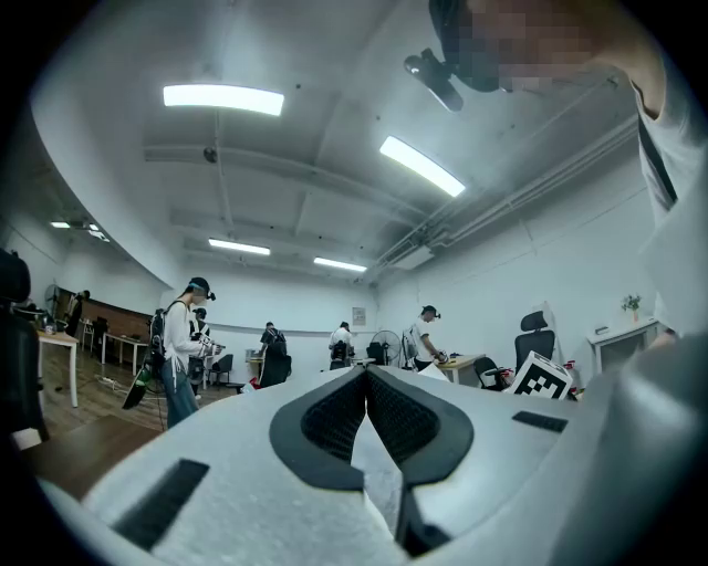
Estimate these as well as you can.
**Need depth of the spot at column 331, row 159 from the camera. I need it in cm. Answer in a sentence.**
I'd say 213 cm.

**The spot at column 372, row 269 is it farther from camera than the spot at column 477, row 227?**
yes

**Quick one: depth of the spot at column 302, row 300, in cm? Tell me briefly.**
Estimated at 441 cm.

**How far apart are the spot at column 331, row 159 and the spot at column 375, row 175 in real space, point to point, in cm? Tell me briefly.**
74 cm or so.

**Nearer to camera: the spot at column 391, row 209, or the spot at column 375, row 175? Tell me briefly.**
The spot at column 375, row 175, it seems.

